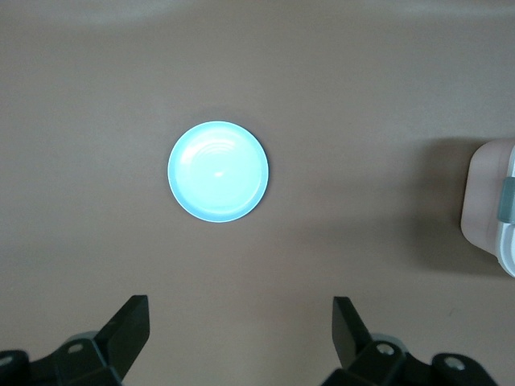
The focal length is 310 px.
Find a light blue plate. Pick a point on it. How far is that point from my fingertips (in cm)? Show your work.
Where the fingertips would meet: at (240, 314), depth: about 16.4 cm
Light blue plate: at (217, 164), depth: about 58.3 cm
Forward = object depth - fingertip depth = 58.3 - 16.4 = 41.9 cm
Right of the fingertips: about -6.9 cm
Down from the fingertips: about -12.2 cm
Total distance = sqrt(forward^2 + right^2 + down^2) = sqrt(41.9^2 + (-6.9)^2 + (-12.2)^2) = 44.2 cm
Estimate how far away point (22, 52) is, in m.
0.576
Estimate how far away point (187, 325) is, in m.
0.622
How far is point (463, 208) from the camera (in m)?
0.566
